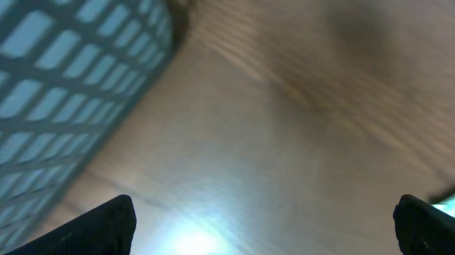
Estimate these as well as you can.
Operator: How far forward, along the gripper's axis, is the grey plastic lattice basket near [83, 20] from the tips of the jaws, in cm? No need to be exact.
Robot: The along-axis distance from the fingertips to the grey plastic lattice basket near [83, 20] works out to 10 cm.
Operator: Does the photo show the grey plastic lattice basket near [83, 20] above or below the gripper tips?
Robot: The grey plastic lattice basket near [83, 20] appears above the gripper tips in the photo.
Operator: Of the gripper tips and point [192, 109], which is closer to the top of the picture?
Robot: Point [192, 109] is nearer the top of the picture than the gripper tips.
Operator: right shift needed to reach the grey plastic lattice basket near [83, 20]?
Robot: no
